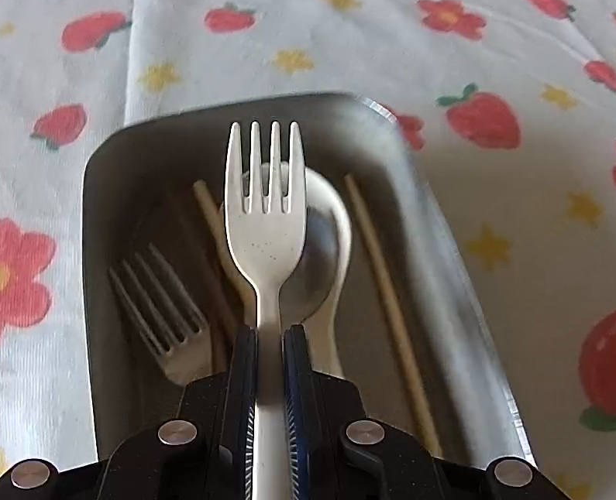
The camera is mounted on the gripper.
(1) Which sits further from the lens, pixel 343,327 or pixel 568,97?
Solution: pixel 568,97
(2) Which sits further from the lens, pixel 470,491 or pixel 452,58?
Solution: pixel 452,58
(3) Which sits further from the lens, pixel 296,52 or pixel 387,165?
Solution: pixel 296,52
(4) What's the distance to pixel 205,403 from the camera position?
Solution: 9.4 centimetres
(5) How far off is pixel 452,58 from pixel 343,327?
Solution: 20.2 centimetres
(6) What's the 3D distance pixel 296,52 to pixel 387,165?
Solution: 13.3 centimetres
